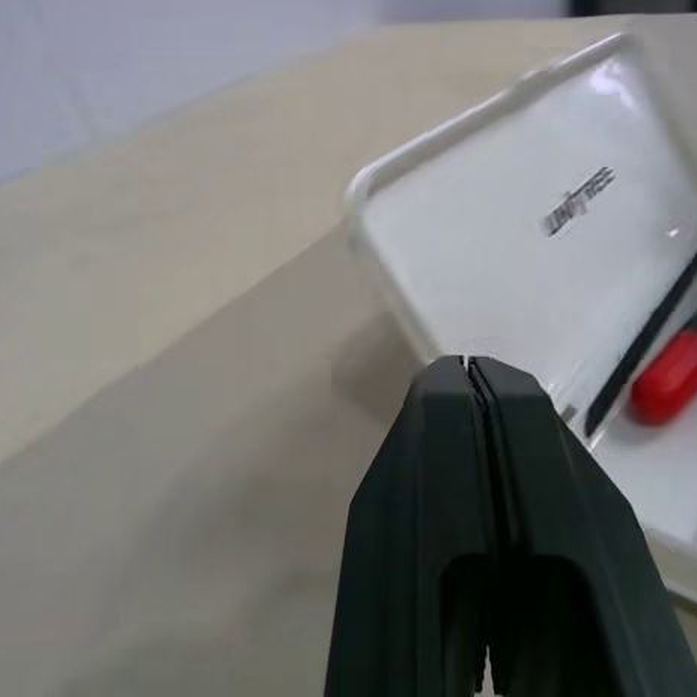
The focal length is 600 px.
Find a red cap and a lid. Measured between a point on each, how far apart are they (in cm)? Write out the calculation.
Red cap: pixel (690, 359), depth ≈ 20.5 cm
Lid: pixel (526, 234), depth ≈ 20.1 cm
Offset across the image ≈ 7.2 cm
Depth offset = 20.5 − 20.1 = 0.4 cm
Total distance = √(offset across the image² + depth offset²) = √(7.2² + 0.4²) = 7.2 cm
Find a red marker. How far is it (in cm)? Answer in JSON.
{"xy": [670, 381], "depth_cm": 19.9}
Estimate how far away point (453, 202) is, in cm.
18.5
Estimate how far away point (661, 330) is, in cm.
23.3
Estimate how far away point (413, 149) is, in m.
0.175
